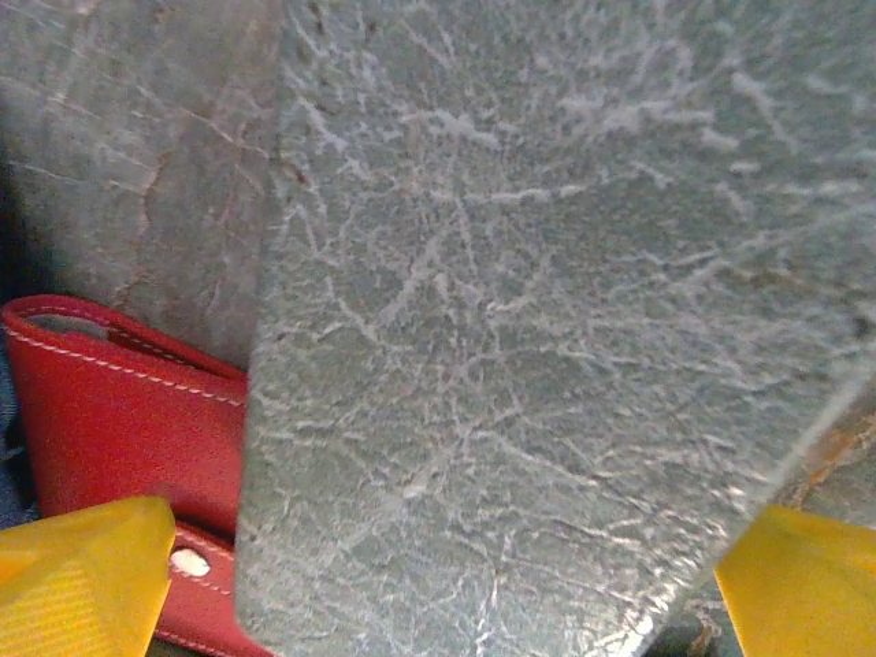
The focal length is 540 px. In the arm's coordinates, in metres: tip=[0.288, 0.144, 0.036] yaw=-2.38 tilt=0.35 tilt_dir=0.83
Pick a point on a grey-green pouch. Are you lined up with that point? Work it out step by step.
Grey-green pouch: at (548, 342)
Spot straight below the gripper: (445, 525)
Offset right in the picture ≈ 0.016 m
Offset up in the picture ≈ 0.047 m
Picture right, in the arm's axes = (cos(yaw), sin(yaw)) = (cos(-2.38), sin(-2.38)) = (-0.724, -0.690)
Picture up, in the arm's axes = (-sin(yaw), cos(yaw)) = (0.690, -0.724)
Move = offset right × picture right + offset up × picture up = 0.016 × (-0.724, -0.690) + 0.047 × (0.690, -0.724) = (0.021, -0.045) m
New position = tip + move = (0.288, 0.144) + (0.021, -0.045) = (0.309, 0.099) m
Distance to move = √(0.021² + (-0.045)²) = 0.050 m
Lined up (within 0.02 m)? 0.050 ≥ 0.02, so no
